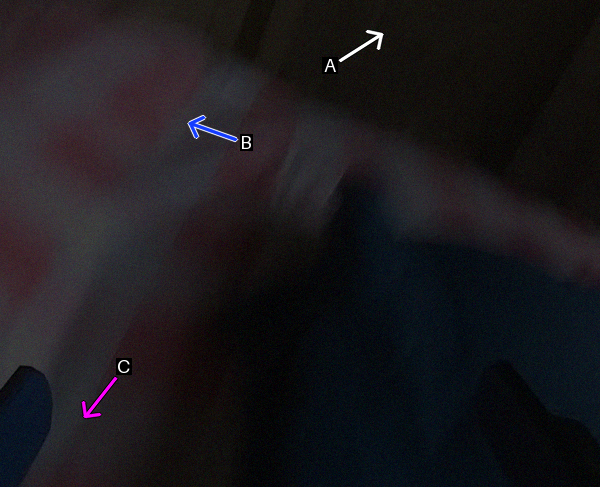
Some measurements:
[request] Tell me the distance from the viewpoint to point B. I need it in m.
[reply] around 0.459 metres
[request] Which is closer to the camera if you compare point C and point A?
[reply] point C
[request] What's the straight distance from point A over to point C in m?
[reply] around 1.189 metres
